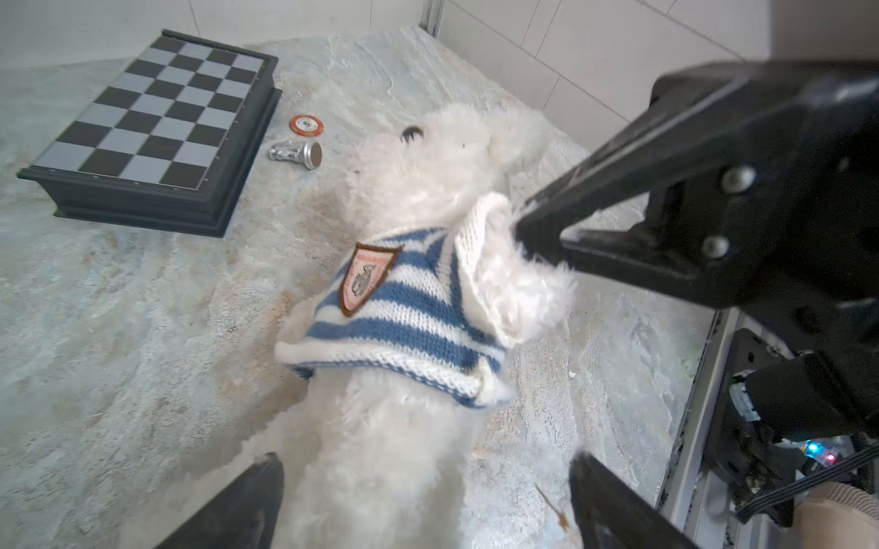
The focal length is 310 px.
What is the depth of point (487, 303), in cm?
11.2
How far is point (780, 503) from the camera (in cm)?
26.3
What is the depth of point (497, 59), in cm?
63.8
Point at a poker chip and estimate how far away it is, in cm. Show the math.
Position in the image: (306, 124)
Opposite edges: (290, 126), (323, 126)
Span in pixels = 323 - 290 = 33 px
True span ≈ 4.0 cm
Depth = focal length · true span / span in pixels = 310 · 4.0 / 33 = 37.6 cm
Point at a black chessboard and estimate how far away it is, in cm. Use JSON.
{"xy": [148, 163], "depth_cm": 25.7}
